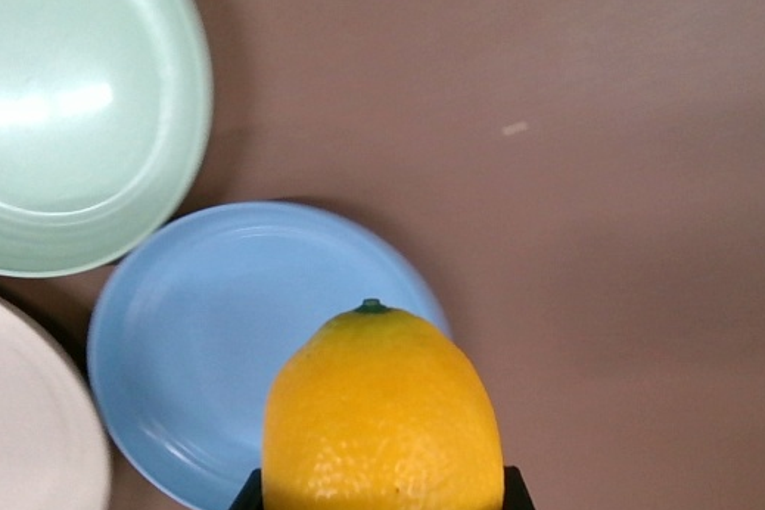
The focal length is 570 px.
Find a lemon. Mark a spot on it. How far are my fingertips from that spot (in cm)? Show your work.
Where the fingertips would meet: pixel (386, 491), depth ~ 16.4 cm
Lemon: pixel (382, 450), depth ~ 12.6 cm
Forward = object depth - fingertip depth = 12.6 - 16.4 = -3.8 cm
Right of the fingertips ~ 0.2 cm
Down from the fingertips ~ -2.3 cm
Total distance = sqrt(forward**2 + right**2 + down**2) = sqrt((-3.8)**2 + 0.2**2 + (-2.3)**2) = 4.4 cm
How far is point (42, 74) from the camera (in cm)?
28.1
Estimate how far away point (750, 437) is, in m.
0.34
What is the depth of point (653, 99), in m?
0.29
